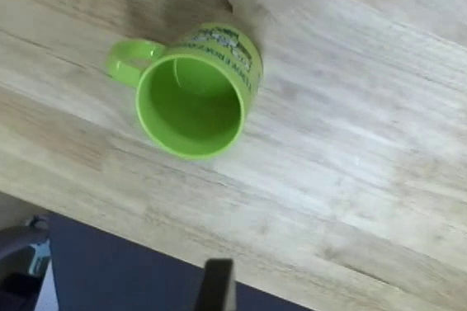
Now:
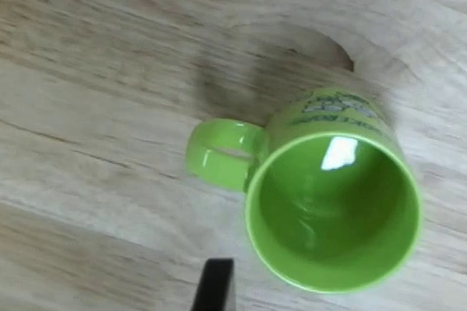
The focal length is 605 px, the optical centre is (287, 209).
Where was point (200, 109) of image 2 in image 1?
[129, 30]
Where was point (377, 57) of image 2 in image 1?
[248, 3]
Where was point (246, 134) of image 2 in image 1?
[154, 49]
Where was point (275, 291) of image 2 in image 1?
[183, 162]
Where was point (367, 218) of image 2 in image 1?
[234, 115]
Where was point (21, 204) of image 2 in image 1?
[11, 87]
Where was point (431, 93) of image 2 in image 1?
[286, 32]
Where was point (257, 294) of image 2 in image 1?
[171, 164]
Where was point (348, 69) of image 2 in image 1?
[229, 11]
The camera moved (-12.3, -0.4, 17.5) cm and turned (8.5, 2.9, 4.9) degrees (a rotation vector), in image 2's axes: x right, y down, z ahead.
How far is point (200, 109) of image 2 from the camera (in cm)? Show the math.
In image 1: (129, 30)
Lens distortion: small
With the camera's turn undone = (129, 30) rotated by (-8.5, -2.9, -4.9) degrees = (90, 137)
Parallax in x = 90 - 200 = -110 px
Pixels from centre = 90 - 287 = -197 px
Depth = (focal length * move right - pixels from centre * move ahead) / parallax = (605 * (-12.3) - (-197) * 17.5) / (-110) = (-7441.5 - (-3447.5)) / (-110) = -3994 / (-110) = 36.3 cm
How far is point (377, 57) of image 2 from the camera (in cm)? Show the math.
In image 1: (248, 3)
Lens distortion: small
With the camera's turn undone = (248, 3) rotated by (-8.5, -2.9, -4.9) degrees = (206, 103)
Parallax in x = 206 - 377 = -171 px
Pixels from centre = 206 - 287 = -81 px
Depth = (focal length * move right - pixels from centre * move ahead) / parallax = (605 * (-12.3) - (-81) * 17.5) / (-171) = (-7441.5 - (-1417.5)) / (-171) = -6024 / (-171) = 35.2 cm
